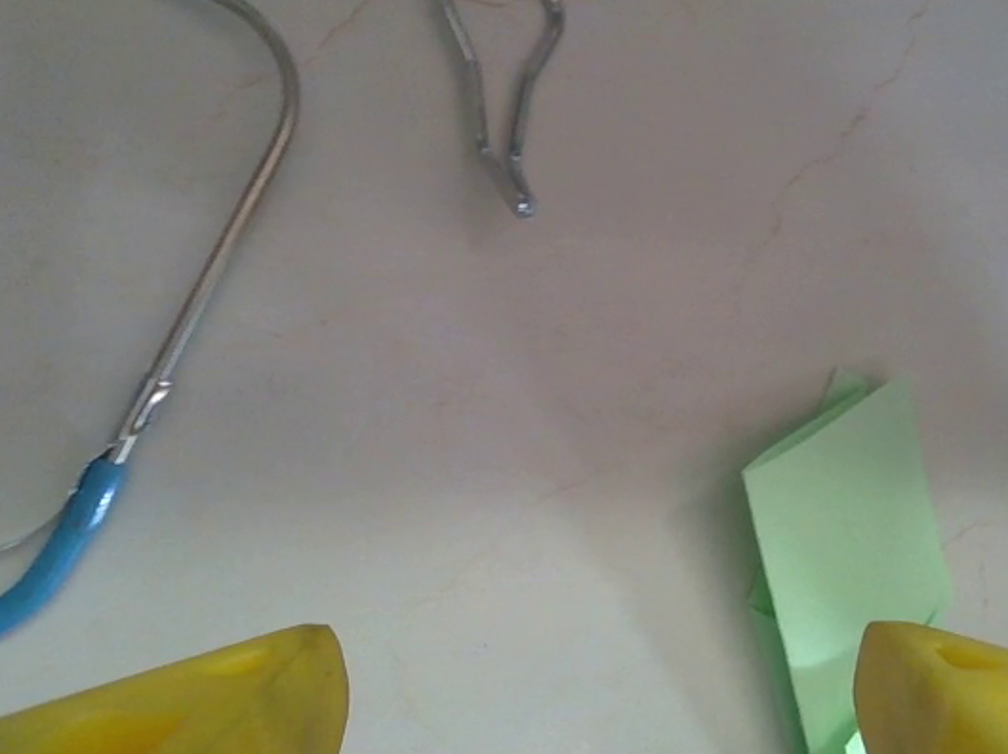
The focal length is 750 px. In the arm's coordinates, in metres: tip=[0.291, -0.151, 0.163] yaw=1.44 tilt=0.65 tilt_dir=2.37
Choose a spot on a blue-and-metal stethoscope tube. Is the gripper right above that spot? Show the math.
Blue-and-metal stethoscope tube: pixel (206, 290)
Spot straight below the gripper: (397, 526)
Gap right in the picture ≈ -0.053 m
Gap up in the picture ≈ 0.069 m
Picture right, in the arm's axes = (cos(yaw), sin(yaw)) = (cos(1.44), sin(1.44)) = (0.130, 0.991)
Picture up, in the arm's axes = (-sin(yaw), cos(yaw)) = (-0.991, 0.130)
Move = gap right × picture right + gap up × picture up = -0.053 × (0.130, 0.991) + 0.069 × (-0.991, 0.130) = (-0.075, -0.044) m
Goal = tip + move = (0.291, -0.151) + (-0.075, -0.044) = (0.216, -0.195) m
Distance to move = √((-0.075)² + (-0.044)²) = 0.087 m
Lined up (within 0.02 m)? 0.087 ≥ 0.02, so no
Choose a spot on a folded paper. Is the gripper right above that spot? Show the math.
Folded paper: pixel (845, 509)
Spot straight below the gripper: (397, 526)
Gap right in the picture ≈ 0.172 m
Gap up in the picture ≈ -0.004 m
Picture right, in the arm's axes = (cos(yaw), sin(yaw)) = (cos(1.44), sin(1.44)) = (0.130, 0.991)
Picture up, in the arm's axes = (-sin(yaw), cos(yaw)) = (-0.991, 0.130)
Move = gap right × picture right + gap up × picture up = 0.172 × (0.130, 0.991) + (-0.004) × (-0.991, 0.130) = (0.026, 0.170) m
Goal = tip + move = (0.291, -0.151) + (0.026, 0.170) = (0.317, 0.019) m
Distance to move = √(0.026² + 0.170²) = 0.172 m
Lined up (within 0.02 m)? 0.172 ≥ 0.02, so no
